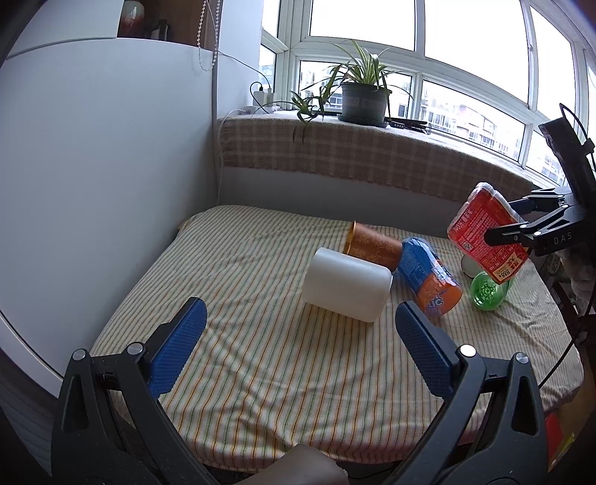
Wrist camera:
How far is pixel [393, 409] from me, looking through this camera?
1. 6.6 in 2. 11.2 in
1
From where this photo was taken, how far away is the white cup at [346, 285]?
1. 9.7 in 2. 14.9 in
1
Let me know the depth of the striped table at [260, 373].
1. 17.4 in 2. 5.5 in 3. 8.1 in 4. 11.9 in
3
